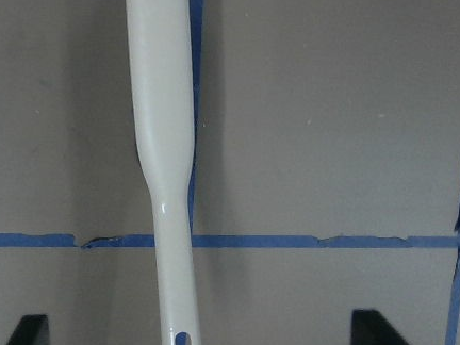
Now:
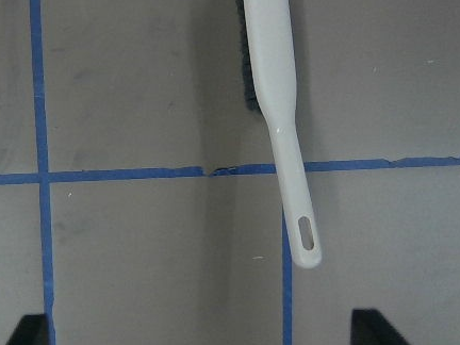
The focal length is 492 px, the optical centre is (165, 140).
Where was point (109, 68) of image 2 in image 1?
out of view
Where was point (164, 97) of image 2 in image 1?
[25, 140]
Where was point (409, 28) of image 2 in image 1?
[359, 70]
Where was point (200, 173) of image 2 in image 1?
[70, 242]
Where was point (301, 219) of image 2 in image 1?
[180, 336]
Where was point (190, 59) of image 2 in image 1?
[63, 91]
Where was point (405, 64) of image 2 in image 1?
[350, 116]
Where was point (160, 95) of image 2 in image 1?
[19, 137]
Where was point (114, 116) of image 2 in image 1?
out of view
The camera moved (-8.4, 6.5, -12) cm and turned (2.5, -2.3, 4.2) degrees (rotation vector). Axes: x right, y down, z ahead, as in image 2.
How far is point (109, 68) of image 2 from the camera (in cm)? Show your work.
Match in image 1: out of view, so can't triangulate
Estimated depth ≈ 46.9 cm
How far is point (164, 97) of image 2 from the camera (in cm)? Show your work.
Match in image 1: (25, 140)
Lens distortion: small
Without the rotation = (25, 140) rotated by (-2.5, 2.3, -4.2) degrees = (47, 171)
Disparity in x = 47 − 164 = -117 px
Pixels from centre = 47 − 165 = -118 px
Depth = (focal length × move right − pixels from centre × move ahead) ÷ disparity = (492 × (-8.4) − (-118) × (-12)) ÷ (-117) = (-4132.8 − 1416) ÷ (-117) = -5548.8 ÷ (-117) = 47.4 cm
